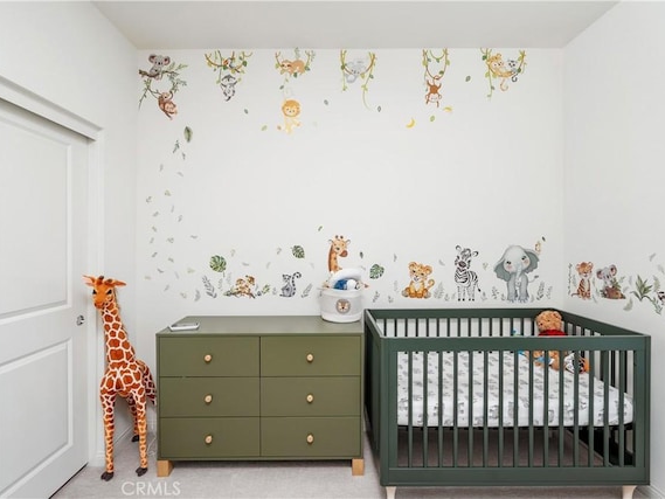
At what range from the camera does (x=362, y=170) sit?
9.29ft

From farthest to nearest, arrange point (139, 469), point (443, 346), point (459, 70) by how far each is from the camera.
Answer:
point (459, 70) → point (139, 469) → point (443, 346)

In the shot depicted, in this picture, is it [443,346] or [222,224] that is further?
[222,224]

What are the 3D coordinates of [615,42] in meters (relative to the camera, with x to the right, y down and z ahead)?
(1.51, -1.10, 2.30)

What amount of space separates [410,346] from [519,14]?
75.4 inches

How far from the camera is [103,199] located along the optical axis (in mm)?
2436

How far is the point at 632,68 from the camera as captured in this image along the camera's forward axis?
7.13ft

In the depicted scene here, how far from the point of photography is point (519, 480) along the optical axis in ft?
6.51

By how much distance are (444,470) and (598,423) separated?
29.9 inches

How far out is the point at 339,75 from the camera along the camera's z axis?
2814 mm

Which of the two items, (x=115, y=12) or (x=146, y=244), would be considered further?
(x=146, y=244)

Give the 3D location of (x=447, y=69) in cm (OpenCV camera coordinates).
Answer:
(74, -116, 281)

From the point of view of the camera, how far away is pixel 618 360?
2.03 metres

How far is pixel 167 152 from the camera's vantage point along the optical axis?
2.84 metres

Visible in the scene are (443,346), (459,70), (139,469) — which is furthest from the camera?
(459,70)

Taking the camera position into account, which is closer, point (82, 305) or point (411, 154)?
point (82, 305)

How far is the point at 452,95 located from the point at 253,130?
131 cm

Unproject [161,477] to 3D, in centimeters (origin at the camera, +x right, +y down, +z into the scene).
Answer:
(-88, 118, 229)

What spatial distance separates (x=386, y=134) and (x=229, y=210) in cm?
112

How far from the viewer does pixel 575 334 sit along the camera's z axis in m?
2.62

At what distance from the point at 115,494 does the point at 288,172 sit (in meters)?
1.98

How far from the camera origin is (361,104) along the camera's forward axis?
9.25ft

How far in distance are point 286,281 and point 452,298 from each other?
109 centimetres
